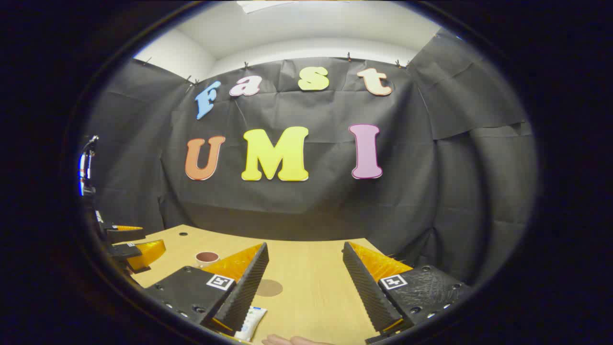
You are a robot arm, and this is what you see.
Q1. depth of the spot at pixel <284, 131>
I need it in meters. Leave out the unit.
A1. 0.790

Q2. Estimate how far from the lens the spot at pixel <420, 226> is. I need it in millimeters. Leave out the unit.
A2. 640

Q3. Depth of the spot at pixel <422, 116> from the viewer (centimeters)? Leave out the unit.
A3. 65.7

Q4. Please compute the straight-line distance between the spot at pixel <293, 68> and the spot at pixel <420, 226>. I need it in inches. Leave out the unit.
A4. 55.5

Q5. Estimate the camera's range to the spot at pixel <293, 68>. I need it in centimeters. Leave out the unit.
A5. 82.7

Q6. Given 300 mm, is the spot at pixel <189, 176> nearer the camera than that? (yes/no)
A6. No.

